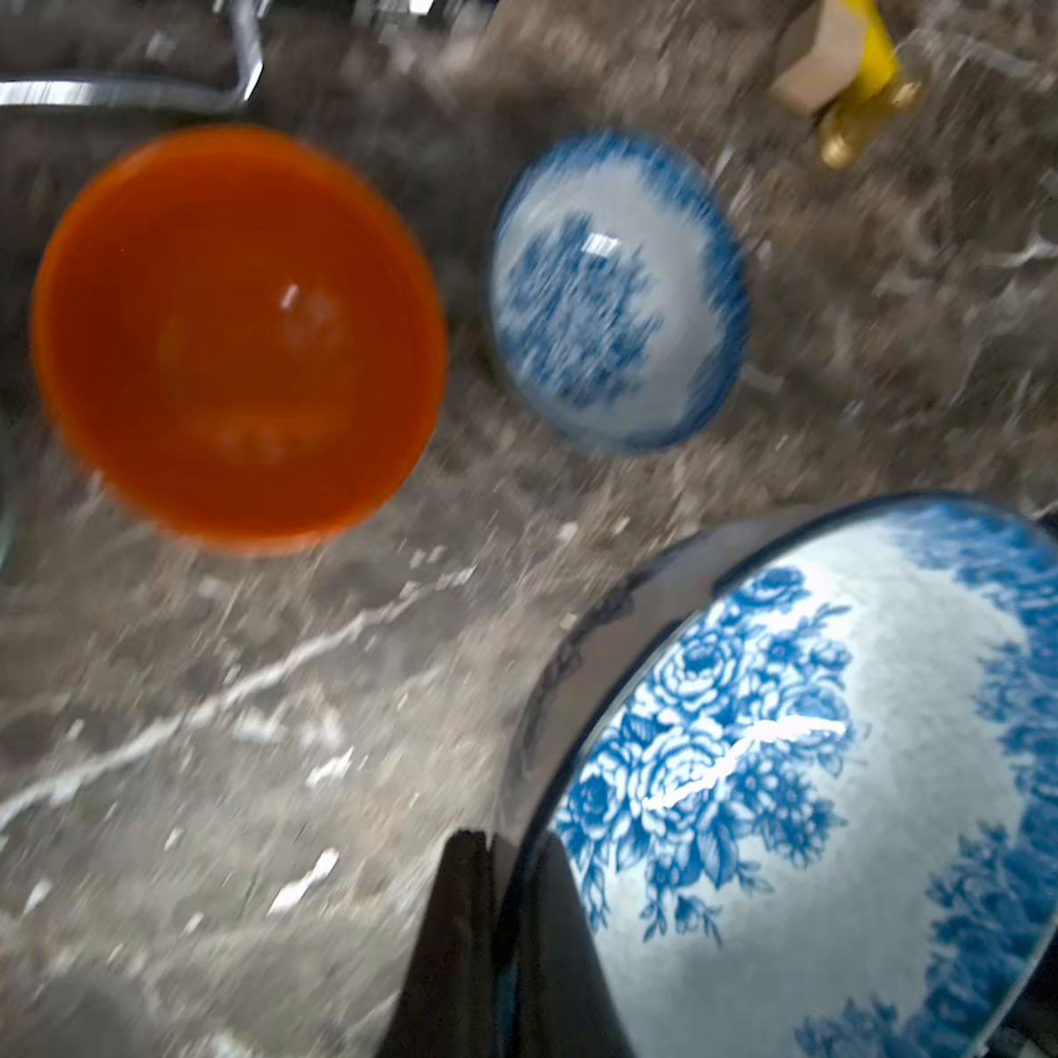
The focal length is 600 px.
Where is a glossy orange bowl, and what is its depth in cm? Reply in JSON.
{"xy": [238, 322], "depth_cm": 21.7}
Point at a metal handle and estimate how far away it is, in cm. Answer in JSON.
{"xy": [71, 91], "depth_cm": 20.7}
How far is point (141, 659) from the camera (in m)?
0.226
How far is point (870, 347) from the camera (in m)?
0.352
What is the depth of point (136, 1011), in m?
0.230
